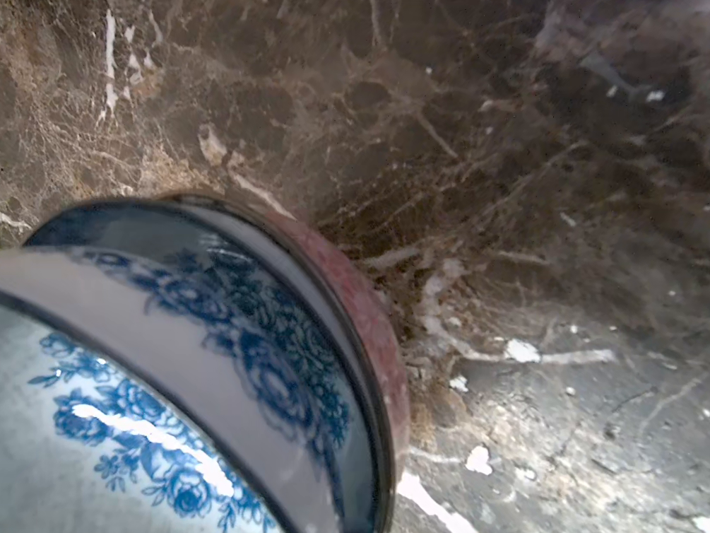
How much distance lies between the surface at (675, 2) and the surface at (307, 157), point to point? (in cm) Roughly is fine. 11
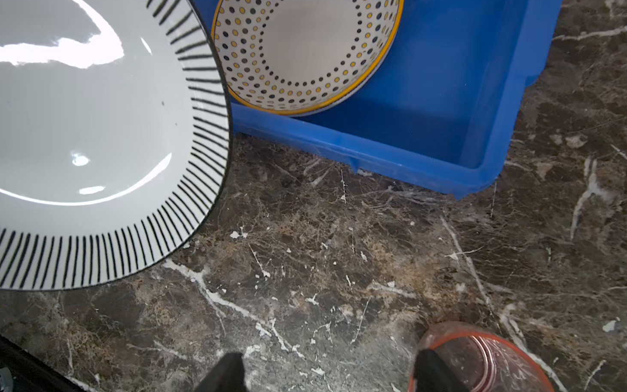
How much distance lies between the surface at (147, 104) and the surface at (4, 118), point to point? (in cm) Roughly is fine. 7
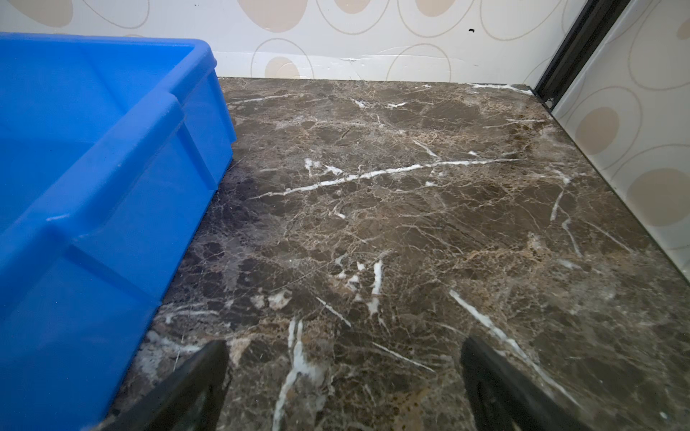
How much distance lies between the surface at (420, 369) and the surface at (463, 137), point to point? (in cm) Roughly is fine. 24
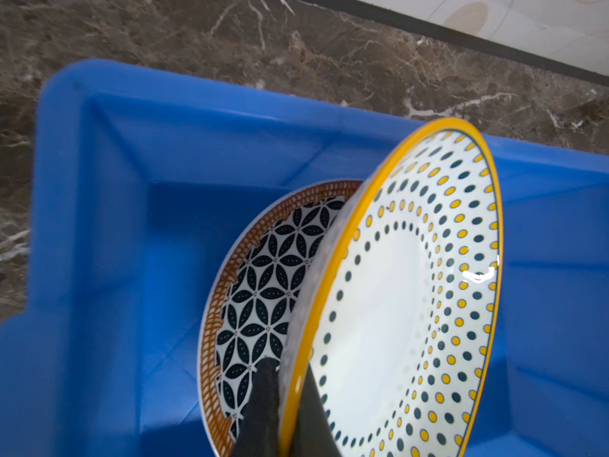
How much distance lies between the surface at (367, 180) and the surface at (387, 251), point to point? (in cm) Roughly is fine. 7
